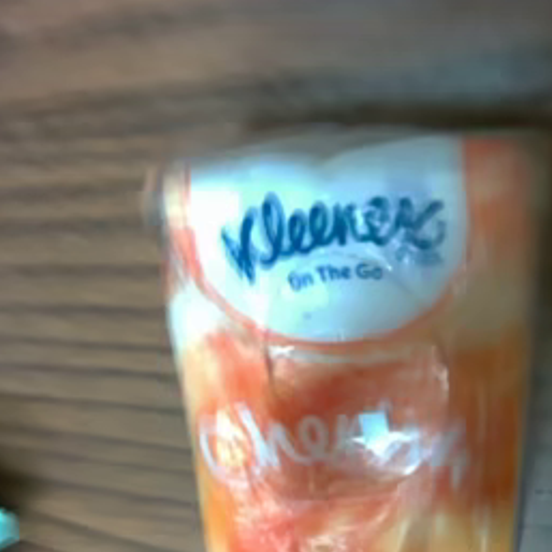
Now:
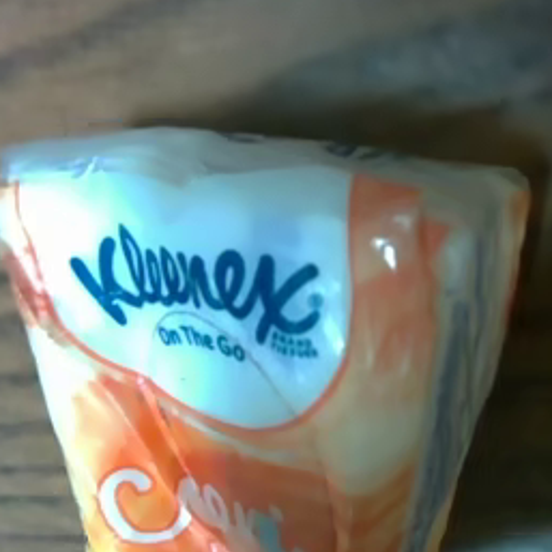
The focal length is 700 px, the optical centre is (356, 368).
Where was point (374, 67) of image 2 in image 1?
[519, 63]
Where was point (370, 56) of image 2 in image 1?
[517, 54]
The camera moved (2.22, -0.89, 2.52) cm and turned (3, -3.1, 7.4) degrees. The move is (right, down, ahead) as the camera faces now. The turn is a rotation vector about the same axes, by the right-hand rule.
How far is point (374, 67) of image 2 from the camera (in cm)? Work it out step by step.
In image 1: (519, 63)
Lens distortion: small
Corrected for the turn = (519, 63) rotated by (-3, 3.1, -7.4) degrees = (517, 82)
Parallax in x = 517 - 374 = 143 px
Pixels from centre = 517 - 356 = 161 px
Depth = (focal length × move right - pixels from centre × move ahead) / parallax = (700 × 2.22 - 161 × 2.52) / 143 = (1554 - 405.72) / 143 = 1148.28 / 143 = 8.0 cm
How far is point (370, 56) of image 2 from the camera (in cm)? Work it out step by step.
In image 1: (517, 54)
Lens distortion: small
Corrected for the turn = (517, 54) rotated by (-3, 3.1, -7.4) degrees = (514, 73)
Parallax in x = 514 - 370 = 144 px
Pixels from centre = 514 - 356 = 158 px
Depth = (focal length × move right - pixels from centre × move ahead) / parallax = (700 × 2.22 - 158 × 2.52) / 144 = (1554 - 398.16) / 144 = 1155.84 / 144 = 8.0 cm
